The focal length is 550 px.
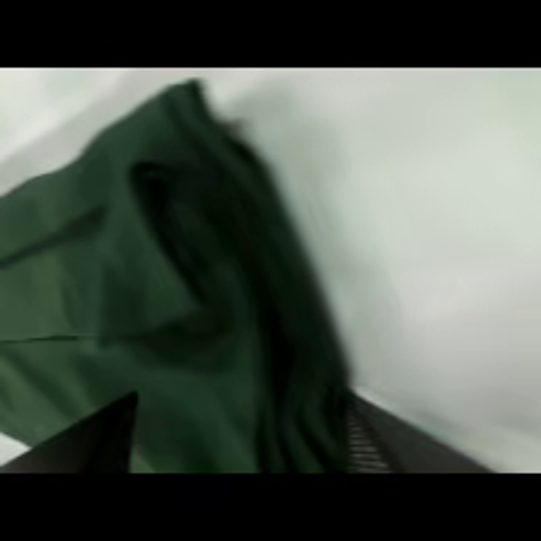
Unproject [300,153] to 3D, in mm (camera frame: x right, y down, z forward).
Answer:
(19, -42, 157)

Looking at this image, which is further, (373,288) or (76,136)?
(76,136)

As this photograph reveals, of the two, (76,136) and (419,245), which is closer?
(419,245)

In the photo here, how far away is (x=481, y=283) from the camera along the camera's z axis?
0.140 metres

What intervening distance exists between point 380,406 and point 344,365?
0.018m

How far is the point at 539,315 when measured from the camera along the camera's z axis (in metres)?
0.135

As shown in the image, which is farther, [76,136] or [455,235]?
[76,136]

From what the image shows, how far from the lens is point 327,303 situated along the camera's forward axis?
17.4cm

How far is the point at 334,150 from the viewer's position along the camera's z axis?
0.151 meters

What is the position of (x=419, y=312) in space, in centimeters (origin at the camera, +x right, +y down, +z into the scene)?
(5.2, 0.3, 15.7)

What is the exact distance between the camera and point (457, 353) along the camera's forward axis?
6.08 inches

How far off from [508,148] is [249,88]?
0.072m

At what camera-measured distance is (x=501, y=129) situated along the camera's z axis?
120mm

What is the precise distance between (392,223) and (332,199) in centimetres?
1.9

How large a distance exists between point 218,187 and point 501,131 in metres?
0.084

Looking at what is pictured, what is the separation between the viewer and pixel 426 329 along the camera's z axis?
158mm

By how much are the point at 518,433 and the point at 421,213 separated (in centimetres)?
6.6

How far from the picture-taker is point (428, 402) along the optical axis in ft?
0.555

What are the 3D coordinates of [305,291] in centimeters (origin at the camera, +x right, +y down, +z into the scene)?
(2.2, -0.3, 17.6)

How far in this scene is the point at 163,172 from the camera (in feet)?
0.604

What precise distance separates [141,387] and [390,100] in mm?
144
